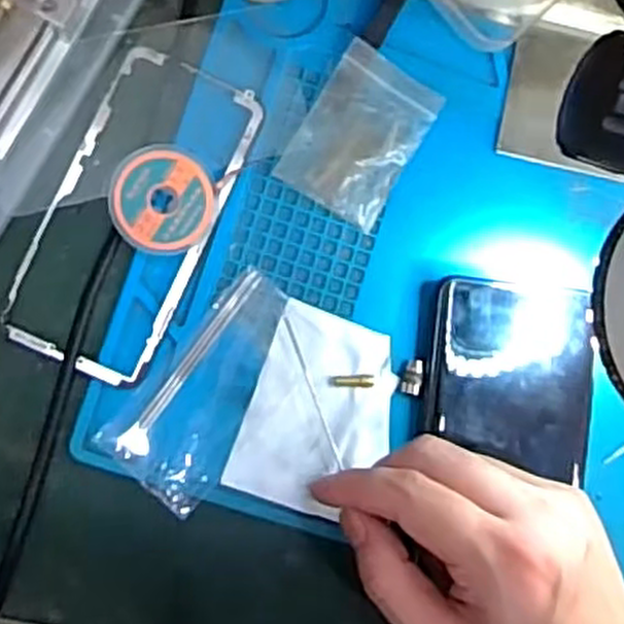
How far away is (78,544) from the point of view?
1.159 ft

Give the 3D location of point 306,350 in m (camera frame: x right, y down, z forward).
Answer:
(-0.003, 0.017, 0.370)

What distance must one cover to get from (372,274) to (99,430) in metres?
0.139

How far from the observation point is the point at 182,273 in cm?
35.9

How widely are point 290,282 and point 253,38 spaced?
11.2 centimetres

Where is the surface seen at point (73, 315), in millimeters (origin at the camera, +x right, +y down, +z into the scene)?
(-103, 2, 353)

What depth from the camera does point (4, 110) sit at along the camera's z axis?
0.323 meters

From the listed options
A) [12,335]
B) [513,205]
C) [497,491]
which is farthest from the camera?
[513,205]

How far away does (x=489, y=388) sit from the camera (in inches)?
14.55

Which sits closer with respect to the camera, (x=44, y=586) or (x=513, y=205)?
(x=44, y=586)

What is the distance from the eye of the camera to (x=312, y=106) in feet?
1.217

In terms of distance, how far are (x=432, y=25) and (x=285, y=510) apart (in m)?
0.230

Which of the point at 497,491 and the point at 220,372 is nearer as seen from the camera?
the point at 497,491

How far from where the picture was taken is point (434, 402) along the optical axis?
0.367 metres

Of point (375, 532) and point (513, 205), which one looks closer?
point (375, 532)

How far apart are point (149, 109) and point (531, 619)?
0.253 m

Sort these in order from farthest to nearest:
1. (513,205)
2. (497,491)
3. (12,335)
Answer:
(513,205)
(12,335)
(497,491)

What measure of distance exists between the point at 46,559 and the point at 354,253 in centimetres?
18.7

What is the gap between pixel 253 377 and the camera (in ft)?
1.201

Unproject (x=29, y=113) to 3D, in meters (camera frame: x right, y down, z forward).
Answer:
(-0.117, -0.082, 0.335)

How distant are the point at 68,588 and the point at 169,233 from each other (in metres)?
0.156

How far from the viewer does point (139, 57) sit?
357 mm

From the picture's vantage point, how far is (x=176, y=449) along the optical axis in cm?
35.8
